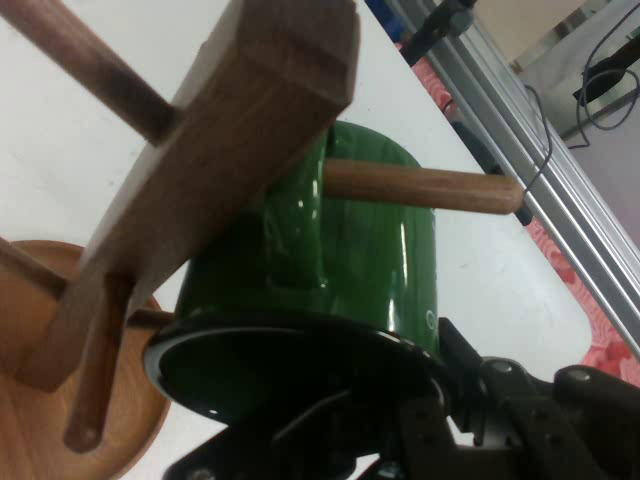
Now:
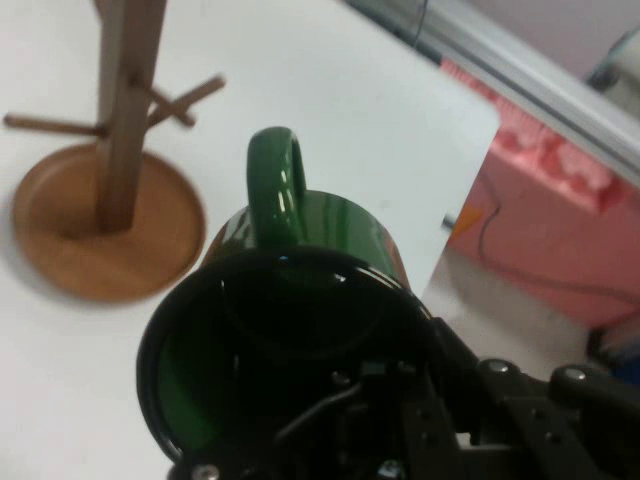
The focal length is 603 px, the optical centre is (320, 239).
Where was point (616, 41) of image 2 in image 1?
out of view
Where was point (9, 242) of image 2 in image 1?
out of view
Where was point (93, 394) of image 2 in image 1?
out of view
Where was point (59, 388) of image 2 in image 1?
out of view
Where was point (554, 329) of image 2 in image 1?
out of view
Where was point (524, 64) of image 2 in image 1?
[625, 272]
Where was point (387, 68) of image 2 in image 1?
[481, 236]
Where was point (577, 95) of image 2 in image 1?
out of view
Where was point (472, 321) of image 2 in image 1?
out of view
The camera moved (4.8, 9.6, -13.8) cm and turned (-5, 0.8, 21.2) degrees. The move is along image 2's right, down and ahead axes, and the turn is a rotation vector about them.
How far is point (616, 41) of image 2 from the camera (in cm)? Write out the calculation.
Match in image 1: out of view, so can't triangulate
Depth ~ 103.2 cm
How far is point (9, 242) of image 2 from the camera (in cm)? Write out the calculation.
Match in image 1: out of view, so can't triangulate
Depth ~ 47.2 cm
